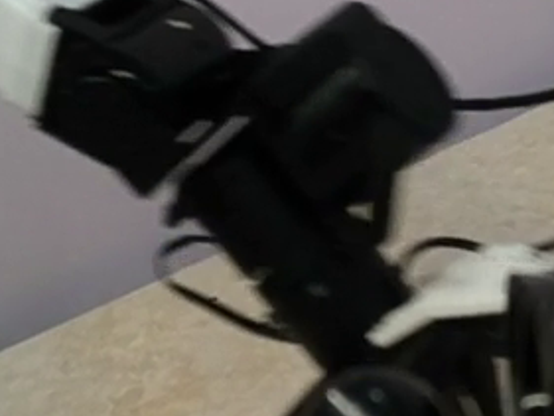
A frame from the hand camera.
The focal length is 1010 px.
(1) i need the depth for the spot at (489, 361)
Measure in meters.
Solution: 0.437m
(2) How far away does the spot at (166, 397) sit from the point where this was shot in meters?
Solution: 0.713m
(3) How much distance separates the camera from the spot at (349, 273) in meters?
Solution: 0.431m
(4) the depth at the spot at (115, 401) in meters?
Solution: 0.733m
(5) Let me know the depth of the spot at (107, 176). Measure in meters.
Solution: 0.927m
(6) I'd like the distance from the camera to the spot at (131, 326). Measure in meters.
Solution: 0.840m
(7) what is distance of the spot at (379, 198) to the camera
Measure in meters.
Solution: 0.421m
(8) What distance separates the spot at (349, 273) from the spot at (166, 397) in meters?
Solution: 0.321m
